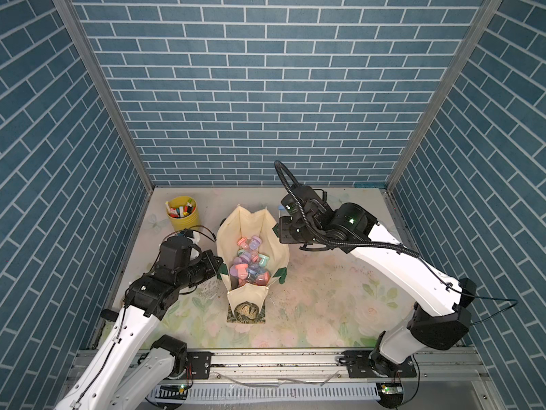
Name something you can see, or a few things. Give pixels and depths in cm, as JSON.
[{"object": "purple hourglass lying far", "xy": [254, 241], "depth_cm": 95.2}, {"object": "pink hourglass", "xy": [242, 241], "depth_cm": 97.2}, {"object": "aluminium base rail", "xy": [223, 380], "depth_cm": 73.5}]
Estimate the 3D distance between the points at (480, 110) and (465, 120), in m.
0.054
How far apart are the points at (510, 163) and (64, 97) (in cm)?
124.8
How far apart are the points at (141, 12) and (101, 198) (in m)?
0.599
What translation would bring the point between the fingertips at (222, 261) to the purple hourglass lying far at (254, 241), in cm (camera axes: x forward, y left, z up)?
21.0, -8.8, 3.2
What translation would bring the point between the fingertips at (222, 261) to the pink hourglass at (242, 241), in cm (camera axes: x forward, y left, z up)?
23.0, -4.1, 2.9
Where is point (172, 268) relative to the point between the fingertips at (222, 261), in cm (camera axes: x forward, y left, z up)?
-20.8, 7.4, 3.0
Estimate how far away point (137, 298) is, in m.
0.487
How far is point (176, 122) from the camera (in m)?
1.006
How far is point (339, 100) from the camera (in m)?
0.937
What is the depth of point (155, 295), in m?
0.489
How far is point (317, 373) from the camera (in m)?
0.745
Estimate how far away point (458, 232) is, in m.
0.844
